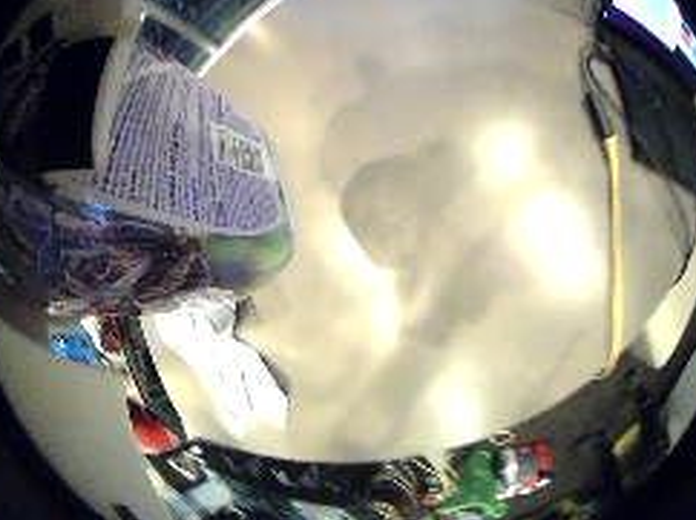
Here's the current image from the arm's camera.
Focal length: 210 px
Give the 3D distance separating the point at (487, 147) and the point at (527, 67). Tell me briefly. 14.8 cm
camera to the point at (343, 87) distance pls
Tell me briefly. 24.8 cm, roughly.
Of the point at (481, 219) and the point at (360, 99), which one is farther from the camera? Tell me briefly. It would be the point at (360, 99).
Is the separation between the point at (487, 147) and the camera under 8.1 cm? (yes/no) no
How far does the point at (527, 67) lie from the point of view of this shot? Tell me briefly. Roughly 14.6 cm.
